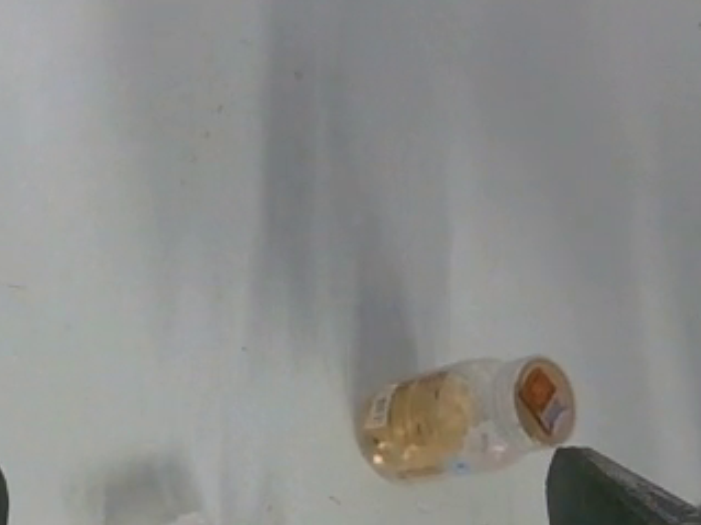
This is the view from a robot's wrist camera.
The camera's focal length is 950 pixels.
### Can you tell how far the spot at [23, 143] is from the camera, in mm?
377

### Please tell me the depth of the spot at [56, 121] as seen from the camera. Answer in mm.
390

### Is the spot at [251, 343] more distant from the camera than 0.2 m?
yes

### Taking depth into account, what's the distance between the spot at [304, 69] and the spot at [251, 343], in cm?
15.4

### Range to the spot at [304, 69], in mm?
493

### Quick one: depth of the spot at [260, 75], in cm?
47.2

